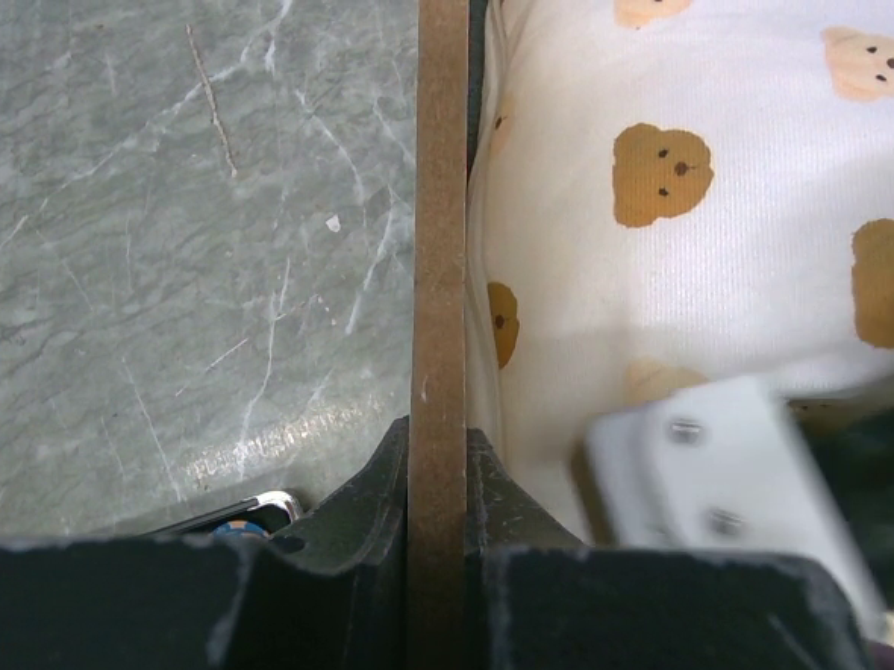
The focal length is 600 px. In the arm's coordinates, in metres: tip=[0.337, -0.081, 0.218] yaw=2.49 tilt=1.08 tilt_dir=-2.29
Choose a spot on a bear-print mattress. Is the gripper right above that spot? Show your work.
Bear-print mattress: at (717, 182)
Spot straight below the gripper: (448, 438)
Error right in the picture ≈ 0.090 m
Error up in the picture ≈ 0.089 m
Picture right, in the arm's axes = (cos(yaw), sin(yaw)) = (cos(2.49), sin(2.49)) = (-0.795, 0.606)
Picture up, in the arm's axes = (-sin(yaw), cos(yaw)) = (-0.606, -0.795)
Move = error right × picture right + error up × picture up = 0.090 × (-0.795, 0.606) + 0.089 × (-0.606, -0.795) = (-0.125, -0.016) m
Goal = tip + move = (0.337, -0.081) + (-0.125, -0.016) = (0.212, -0.097) m
Length of the move = √((-0.125)² + (-0.016)²) = 0.126 m
Lined up (within 0.02 m)? 0.126 ≥ 0.02, so no
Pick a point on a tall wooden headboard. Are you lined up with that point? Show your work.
Tall wooden headboard: at (440, 229)
Spot straight below the gripper: (448, 438)
Error right in the picture ≈ -0.007 m
Error up in the picture ≈ 0.032 m
Picture right, in the arm's axes = (cos(yaw), sin(yaw)) = (cos(2.49), sin(2.49)) = (-0.795, 0.606)
Picture up, in the arm's axes = (-sin(yaw), cos(yaw)) = (-0.606, -0.795)
Move = error right × picture right + error up × picture up = -0.007 × (-0.795, 0.606) + 0.032 × (-0.606, -0.795) = (-0.014, -0.030) m
Goal = tip + move = (0.337, -0.081) + (-0.014, -0.030) = (0.323, -0.111) m
Length of the move = √((-0.014)² + (-0.030)²) = 0.033 m
Lined up (within 0.02 m)? 0.033 ≥ 0.02, so no
